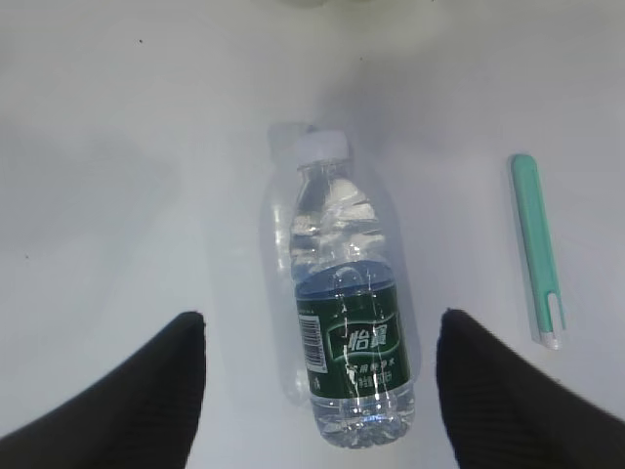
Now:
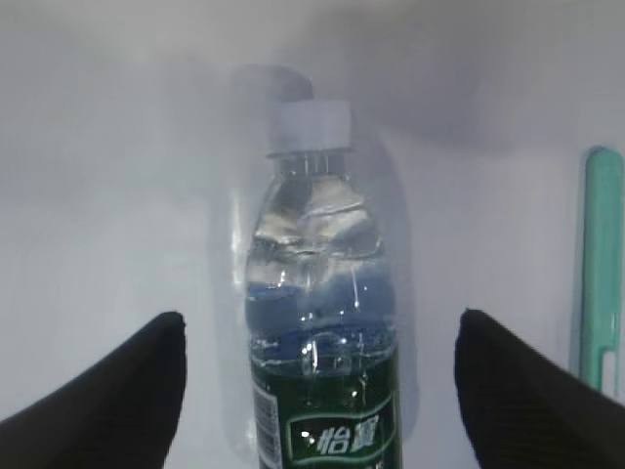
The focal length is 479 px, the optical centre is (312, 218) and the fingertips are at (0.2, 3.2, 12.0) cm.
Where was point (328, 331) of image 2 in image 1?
[347, 269]
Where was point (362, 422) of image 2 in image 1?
[376, 327]
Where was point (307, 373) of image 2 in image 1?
[336, 296]
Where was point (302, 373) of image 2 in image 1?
[333, 297]
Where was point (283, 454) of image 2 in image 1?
[326, 356]
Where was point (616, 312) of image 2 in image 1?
[551, 264]
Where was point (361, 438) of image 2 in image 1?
[377, 338]
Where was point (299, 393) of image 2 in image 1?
[332, 311]
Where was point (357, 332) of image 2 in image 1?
[367, 269]
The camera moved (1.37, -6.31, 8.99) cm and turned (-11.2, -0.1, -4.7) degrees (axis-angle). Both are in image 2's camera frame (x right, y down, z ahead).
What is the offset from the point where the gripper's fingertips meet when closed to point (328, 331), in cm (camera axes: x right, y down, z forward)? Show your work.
Same point in image 1: (347, 269)
Lens distortion: small
Corrected for the turn = (347, 269) rotated by (11.2, 0.1, 4.7) degrees = (347, 178)
Parallax in y = 178 - 331 = -153 px
Pixels from centre = 178 - 218 = -40 px
Depth = (focal length * move down - pixels from centre * move ahead) / parallax = (479 * (-6.31) - (-40) * 8.99) / (-153) = (-3022.49 - (-359.6)) / (-153) = -2662.89 / (-153) = 17.4 cm
Right of the camera = (x - centre x) * depth / focal length = (328 - 312) * 17.4 / 479 = 0.6 cm
Down from the camera = (y - centre y) * depth / focal length = (331 - 218) * 17.4 / 479 = 4.1 cm
Offset = (right, down, depth) - fingertips = (0.6, 4.1, 17.4) - (0.2, 3.2, 12.0) = (0.4, 0.9, 5.4) cm
Is that point where the fingertips would close? no
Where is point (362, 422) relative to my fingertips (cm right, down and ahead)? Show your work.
Same point in image 1: (376, 327)
Lens distortion: small
Corrected for the turn = (376, 327) rotated by (11.2, 0.1, 4.7) degrees = (370, 236)
Parallax in y = 236 - 422 = -186 px
Pixels from centre = 236 - 218 = 18 px
Depth = (focal length * move down - pixels from centre * move ahead) / parallax = (479 * (-6.31) - 18 * 8.99) / (-186) = (-3022.49 - 161.82) / (-186) = -3184.31 / (-186) = 17.1 cm
Right of the camera = (x - centre x) * depth / focal length = (362 - 312) * 17.1 / 479 = 1.8 cm
Down from the camera = (y - centre y) * depth / focal length = (422 - 218) * 17.1 / 479 = 7.3 cm
Offset = (right, down, depth) - fingertips = (1.8, 7.3, 17.1) - (0.2, 3.2, 12.0) = (1.6, 4.1, 5.1) cm
Is that point where the fingertips would close? no
